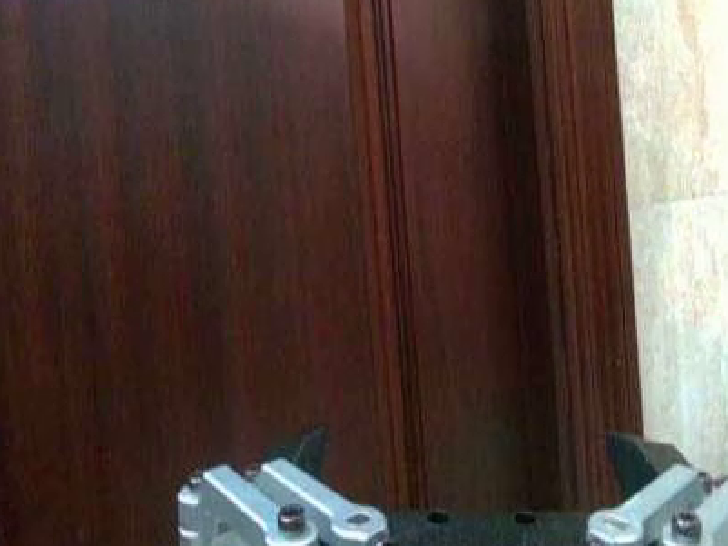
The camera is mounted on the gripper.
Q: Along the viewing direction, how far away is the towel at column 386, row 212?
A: No towel in view, so I can't say.
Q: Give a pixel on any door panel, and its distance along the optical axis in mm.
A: column 178, row 260, 625 millimetres
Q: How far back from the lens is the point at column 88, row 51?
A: 615 millimetres
